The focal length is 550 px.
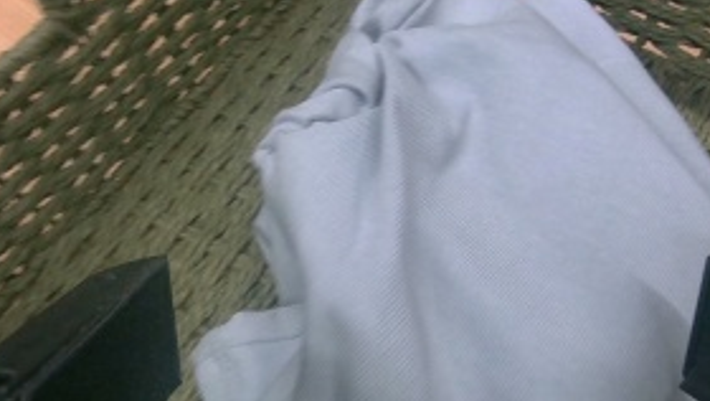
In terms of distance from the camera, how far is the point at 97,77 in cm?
18.1

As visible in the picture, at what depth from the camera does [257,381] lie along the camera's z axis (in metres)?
0.152

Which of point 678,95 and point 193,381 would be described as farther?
point 678,95

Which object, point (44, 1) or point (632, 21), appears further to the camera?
point (632, 21)

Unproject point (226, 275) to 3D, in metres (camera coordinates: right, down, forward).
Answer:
(-0.044, 0.026, 0.191)

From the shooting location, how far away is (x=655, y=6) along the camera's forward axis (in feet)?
0.672

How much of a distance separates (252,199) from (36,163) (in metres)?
0.069

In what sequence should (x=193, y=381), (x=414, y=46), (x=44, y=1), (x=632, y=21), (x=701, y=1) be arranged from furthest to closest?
(x=632, y=21) > (x=701, y=1) > (x=193, y=381) > (x=44, y=1) > (x=414, y=46)

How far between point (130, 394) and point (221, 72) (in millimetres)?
179

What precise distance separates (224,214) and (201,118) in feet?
0.149

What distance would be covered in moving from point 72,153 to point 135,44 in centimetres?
4.2

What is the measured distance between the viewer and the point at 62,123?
0.179 m

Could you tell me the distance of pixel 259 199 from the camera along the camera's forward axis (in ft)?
0.669

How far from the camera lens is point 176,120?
22.4 cm

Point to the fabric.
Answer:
(480,265)

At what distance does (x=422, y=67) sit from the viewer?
0.416 ft

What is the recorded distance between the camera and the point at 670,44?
0.696ft

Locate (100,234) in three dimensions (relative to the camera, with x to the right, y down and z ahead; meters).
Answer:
(-0.091, 0.013, 0.201)
